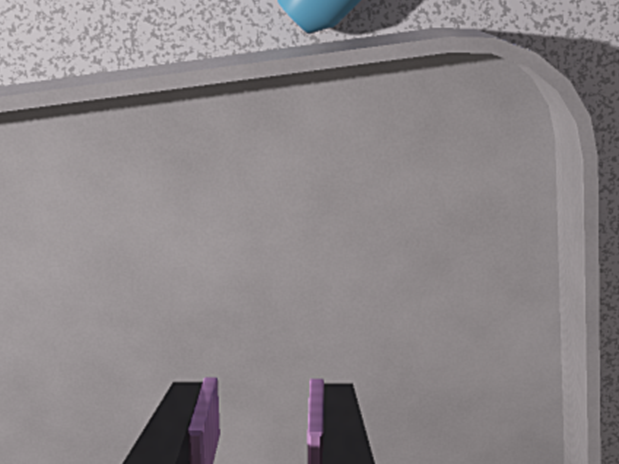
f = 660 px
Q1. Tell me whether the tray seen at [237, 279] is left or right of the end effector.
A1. left

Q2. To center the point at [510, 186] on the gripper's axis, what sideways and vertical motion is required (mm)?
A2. right 71 mm, then up 2 mm

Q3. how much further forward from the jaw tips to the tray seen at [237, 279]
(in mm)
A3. 114 mm

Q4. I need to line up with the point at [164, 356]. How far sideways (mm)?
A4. left 49 mm

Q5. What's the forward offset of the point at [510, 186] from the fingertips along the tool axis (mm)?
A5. 114 mm

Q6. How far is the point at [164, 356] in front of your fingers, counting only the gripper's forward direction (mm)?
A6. 114 mm

